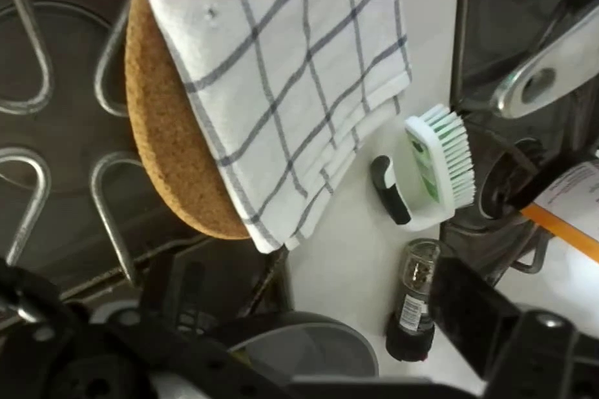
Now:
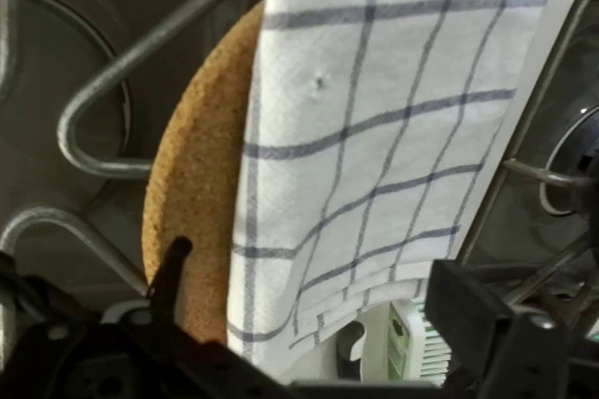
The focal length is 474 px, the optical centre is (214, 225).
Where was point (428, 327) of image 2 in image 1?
[440, 136]
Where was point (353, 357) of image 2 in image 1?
[388, 184]
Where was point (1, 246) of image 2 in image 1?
[93, 190]
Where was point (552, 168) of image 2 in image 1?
out of view
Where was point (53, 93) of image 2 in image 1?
[79, 71]
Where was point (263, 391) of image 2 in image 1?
on the gripper
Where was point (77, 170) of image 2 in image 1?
[119, 118]
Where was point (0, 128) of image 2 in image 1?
[56, 111]
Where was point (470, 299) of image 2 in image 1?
on the gripper
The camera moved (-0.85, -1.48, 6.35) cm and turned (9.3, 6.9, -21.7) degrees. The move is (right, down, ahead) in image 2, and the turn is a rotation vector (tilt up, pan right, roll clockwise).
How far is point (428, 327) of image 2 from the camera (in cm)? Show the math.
In image 1: (440, 136)
Lens distortion: small
Without the rotation = (440, 136) rotated by (-9.3, -6.9, 21.7) degrees = (376, 289)
Disparity in x = 376 − 428 = -52 px
Pixels from centre = 376 − 214 = 162 px
Depth = (focal length × move right − pixels from centre × move ahead) ÷ disparity = (474 × (-0.85) − 162 × 6.35) ÷ (-52) = (-402.9 − 1028.7) ÷ (-52) = -1431.6 ÷ (-52) = 27.5 cm
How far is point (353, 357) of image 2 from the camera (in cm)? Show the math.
In image 1: (388, 184)
Lens distortion: small
Without the rotation = (388, 184) rotated by (-9.3, -6.9, 21.7) degrees = (317, 315)
Disparity in y = 315 − 357 = -42 px
Pixels from centre = 315 − 225 = 90 px
Depth = (focal length × move down − pixels from centre × move ahead) ÷ disparity = (474 × (-1.48) − 90 × 6.35) ÷ (-42) = (-701.52 − 571.5) ÷ (-42) = -1273.02 ÷ (-42) = 30.3 cm
